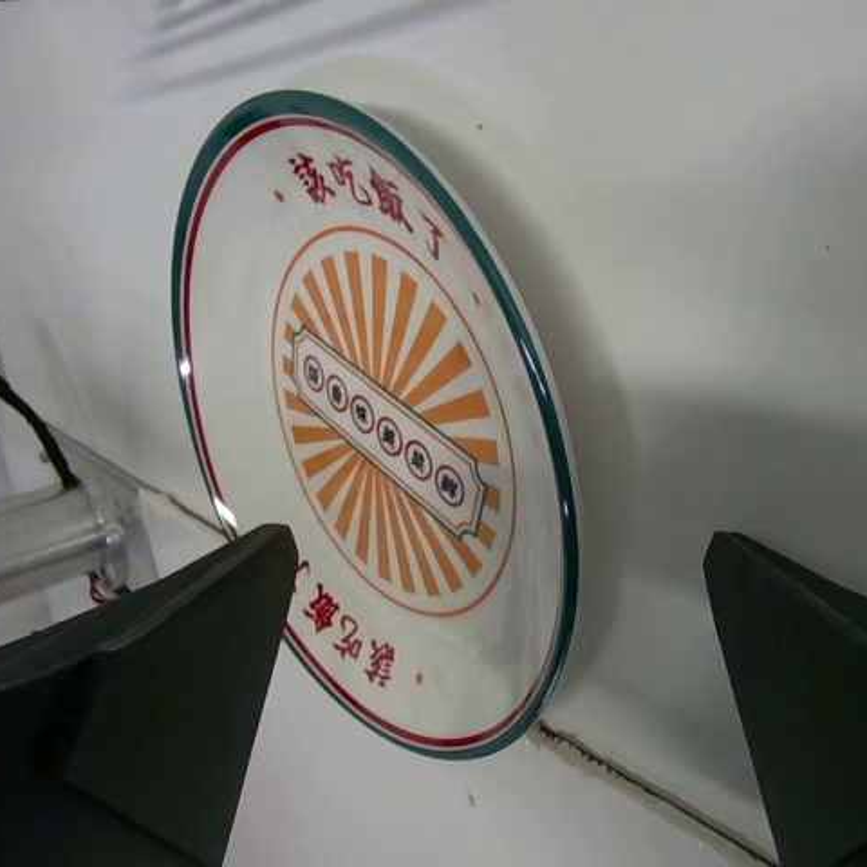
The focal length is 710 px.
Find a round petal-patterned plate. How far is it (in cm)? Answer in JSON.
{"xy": [371, 401], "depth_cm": 22.0}
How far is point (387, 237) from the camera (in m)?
0.190
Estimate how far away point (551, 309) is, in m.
0.164
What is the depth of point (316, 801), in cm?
35.6
